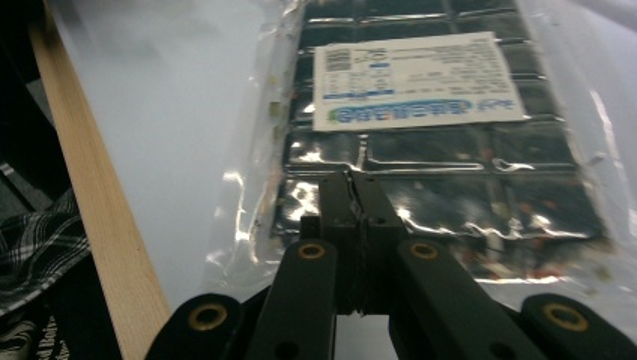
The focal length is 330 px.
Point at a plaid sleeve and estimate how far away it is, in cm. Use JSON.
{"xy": [30, 248], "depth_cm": 25.6}
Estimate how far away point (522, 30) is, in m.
0.17
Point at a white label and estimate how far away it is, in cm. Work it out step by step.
Position in the image: (412, 90)
Edge pixels: (313, 88), (510, 75)
Span in the image = √((510 - 313)² + (88 - 75)²) = 197 px
Real span ≈ 9.4 cm
Depth = focal length × real span / span in the image = 330 × 9.4 / 197 = 15.7 cm
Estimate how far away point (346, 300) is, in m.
0.08
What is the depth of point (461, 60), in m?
0.16
